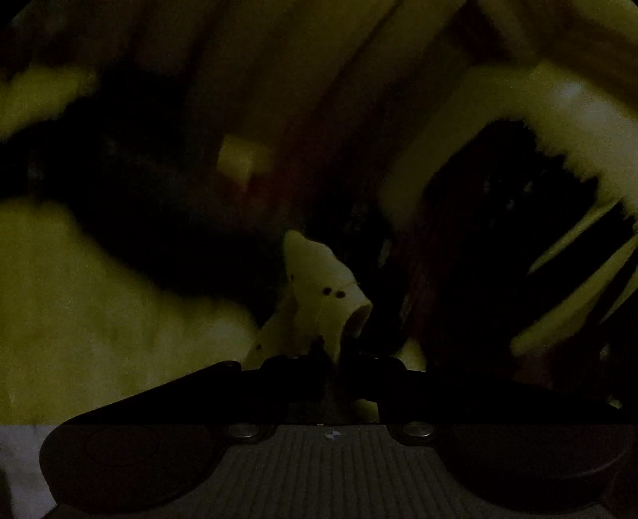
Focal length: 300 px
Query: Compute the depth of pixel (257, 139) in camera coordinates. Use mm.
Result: 1550 mm.
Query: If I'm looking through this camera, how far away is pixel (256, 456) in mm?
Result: 52 mm.
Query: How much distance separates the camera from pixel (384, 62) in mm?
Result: 1376 mm.
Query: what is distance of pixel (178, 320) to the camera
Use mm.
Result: 429 mm.
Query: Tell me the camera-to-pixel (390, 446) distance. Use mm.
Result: 55 mm.
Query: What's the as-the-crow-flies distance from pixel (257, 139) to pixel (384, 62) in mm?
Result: 863 mm.
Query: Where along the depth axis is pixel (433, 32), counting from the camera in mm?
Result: 1252 mm.
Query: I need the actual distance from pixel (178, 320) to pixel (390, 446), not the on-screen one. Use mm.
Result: 448 mm.
